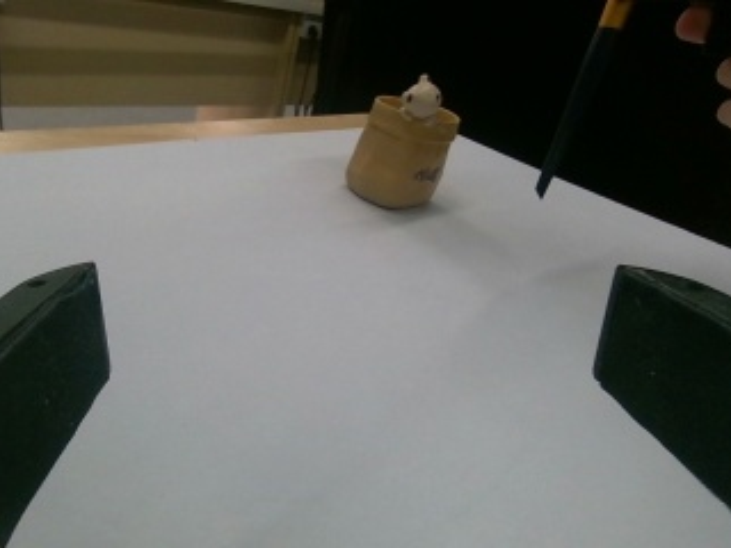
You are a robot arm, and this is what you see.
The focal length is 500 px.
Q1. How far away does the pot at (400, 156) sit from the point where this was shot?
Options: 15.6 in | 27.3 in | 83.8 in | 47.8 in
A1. 15.6 in

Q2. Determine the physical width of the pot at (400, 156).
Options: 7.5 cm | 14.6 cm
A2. 7.5 cm

